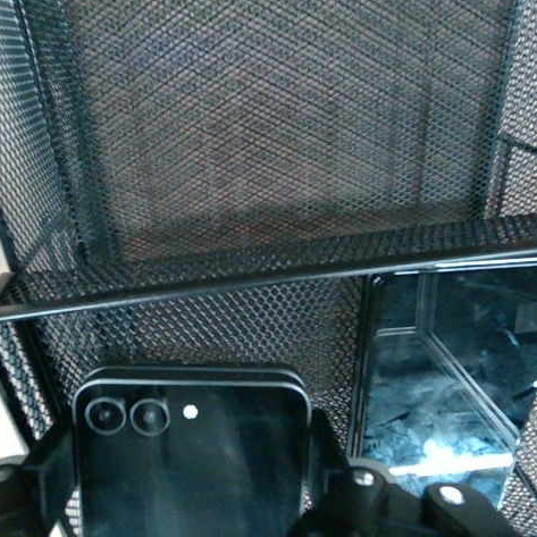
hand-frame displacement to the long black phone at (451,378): 3.7 inches right, 0.7 inches up, 0.0 inches back
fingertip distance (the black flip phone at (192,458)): 0.9 inches
